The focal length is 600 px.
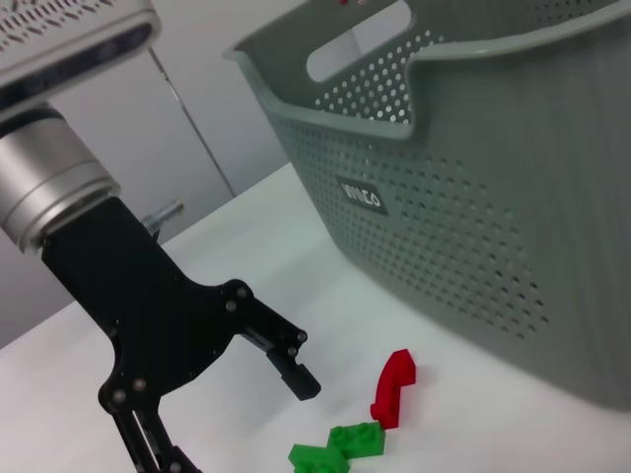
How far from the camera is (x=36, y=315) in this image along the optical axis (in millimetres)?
822

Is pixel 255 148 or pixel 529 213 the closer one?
pixel 529 213

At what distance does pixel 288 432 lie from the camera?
1.256 ft

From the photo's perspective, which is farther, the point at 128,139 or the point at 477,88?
the point at 128,139

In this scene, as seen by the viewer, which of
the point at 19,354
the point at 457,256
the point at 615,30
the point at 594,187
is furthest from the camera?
the point at 19,354

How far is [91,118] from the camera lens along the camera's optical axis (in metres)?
0.756

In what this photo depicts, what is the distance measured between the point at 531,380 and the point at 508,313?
0.175ft

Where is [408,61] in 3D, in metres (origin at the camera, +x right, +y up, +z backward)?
(0.034, 0.069, -0.233)

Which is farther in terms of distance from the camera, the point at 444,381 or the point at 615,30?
the point at 444,381

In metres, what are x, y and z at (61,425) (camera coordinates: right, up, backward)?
(-0.218, -0.156, -0.506)

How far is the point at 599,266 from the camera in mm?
237

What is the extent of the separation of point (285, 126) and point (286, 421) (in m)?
0.203

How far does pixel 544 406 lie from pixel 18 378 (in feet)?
1.709

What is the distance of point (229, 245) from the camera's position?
2.145 feet

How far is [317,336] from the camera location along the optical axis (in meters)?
0.451

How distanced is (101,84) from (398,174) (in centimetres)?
56.1

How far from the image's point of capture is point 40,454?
0.483 metres

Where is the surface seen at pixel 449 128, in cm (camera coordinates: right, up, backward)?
(5.3, 4.6, -24.8)

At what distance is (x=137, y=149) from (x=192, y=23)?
17.6 centimetres

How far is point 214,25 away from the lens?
0.769 metres

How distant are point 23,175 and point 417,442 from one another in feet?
0.802

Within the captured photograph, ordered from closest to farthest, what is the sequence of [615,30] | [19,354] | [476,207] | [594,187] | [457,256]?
[615,30], [594,187], [476,207], [457,256], [19,354]

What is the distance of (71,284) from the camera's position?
0.286m
